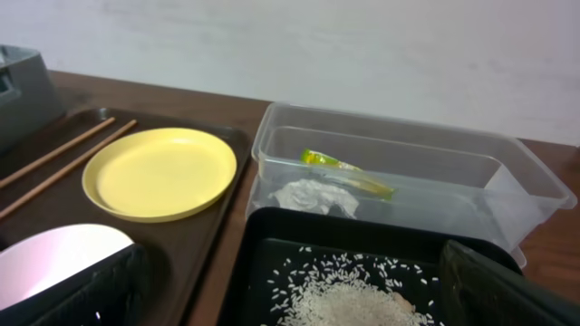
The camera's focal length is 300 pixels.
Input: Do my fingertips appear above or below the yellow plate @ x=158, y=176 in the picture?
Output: below
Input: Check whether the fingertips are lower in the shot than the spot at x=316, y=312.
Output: no
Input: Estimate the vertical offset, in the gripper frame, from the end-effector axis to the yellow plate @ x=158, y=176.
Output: 0.106 m down
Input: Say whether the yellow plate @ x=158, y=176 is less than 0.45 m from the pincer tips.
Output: yes
